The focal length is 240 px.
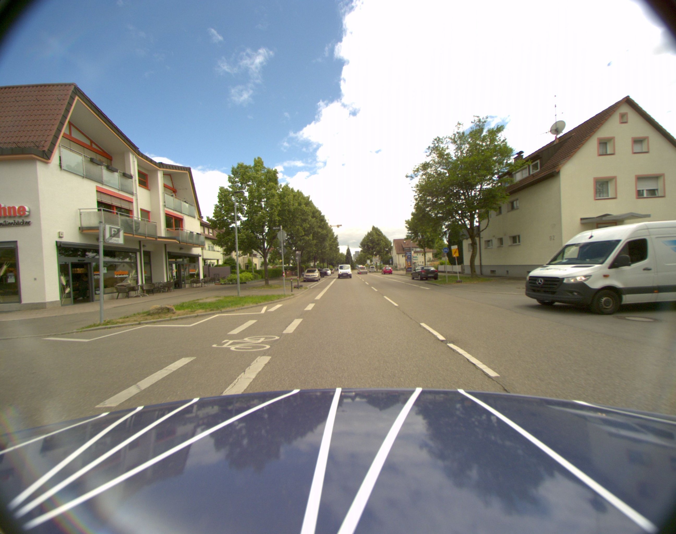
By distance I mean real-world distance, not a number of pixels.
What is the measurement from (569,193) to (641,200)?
441cm

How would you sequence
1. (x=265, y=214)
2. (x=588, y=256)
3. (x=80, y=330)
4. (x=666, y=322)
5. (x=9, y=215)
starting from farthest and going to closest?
(x=265, y=214)
(x=9, y=215)
(x=588, y=256)
(x=80, y=330)
(x=666, y=322)

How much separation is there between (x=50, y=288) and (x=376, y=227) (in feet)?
202

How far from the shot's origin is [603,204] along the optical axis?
14.9 metres

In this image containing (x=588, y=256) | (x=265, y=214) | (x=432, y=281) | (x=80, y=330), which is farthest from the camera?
(x=432, y=281)

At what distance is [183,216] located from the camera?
63.9 ft

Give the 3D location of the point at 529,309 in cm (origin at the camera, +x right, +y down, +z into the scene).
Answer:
(644, 136, 806)

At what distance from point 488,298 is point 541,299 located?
3.78m

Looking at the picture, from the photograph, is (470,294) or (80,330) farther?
(470,294)

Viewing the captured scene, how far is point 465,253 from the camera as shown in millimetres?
27533

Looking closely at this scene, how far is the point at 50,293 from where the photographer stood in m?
10.7

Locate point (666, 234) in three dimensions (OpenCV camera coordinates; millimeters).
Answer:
(9172, -997, 6657)

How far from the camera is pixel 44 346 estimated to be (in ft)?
19.9

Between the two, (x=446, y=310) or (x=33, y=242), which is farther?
(x=33, y=242)

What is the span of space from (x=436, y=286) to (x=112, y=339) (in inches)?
683

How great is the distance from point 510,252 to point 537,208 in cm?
420

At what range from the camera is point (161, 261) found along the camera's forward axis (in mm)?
18145

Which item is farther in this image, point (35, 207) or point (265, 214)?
point (265, 214)

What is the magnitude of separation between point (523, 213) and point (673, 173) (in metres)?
7.67

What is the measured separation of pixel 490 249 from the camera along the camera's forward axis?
22.6m

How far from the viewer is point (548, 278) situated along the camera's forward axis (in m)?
7.30

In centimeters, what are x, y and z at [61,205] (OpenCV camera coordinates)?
(-1329, -307, 1137)

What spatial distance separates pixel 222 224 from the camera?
19.0 meters
